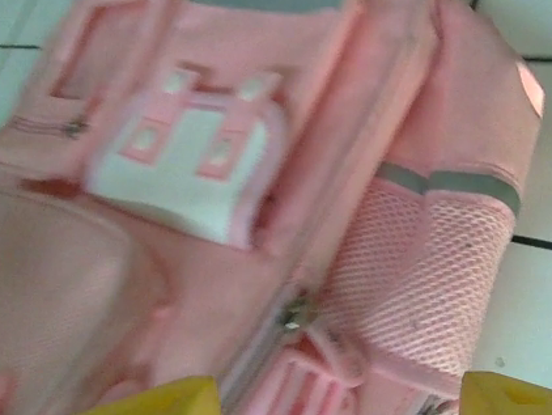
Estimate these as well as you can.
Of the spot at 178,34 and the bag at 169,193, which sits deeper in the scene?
the spot at 178,34
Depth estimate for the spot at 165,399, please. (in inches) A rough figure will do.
3 inches
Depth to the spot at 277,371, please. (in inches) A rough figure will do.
8 inches
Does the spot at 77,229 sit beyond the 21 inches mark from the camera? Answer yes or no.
no
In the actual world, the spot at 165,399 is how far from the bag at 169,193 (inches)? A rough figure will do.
7 inches
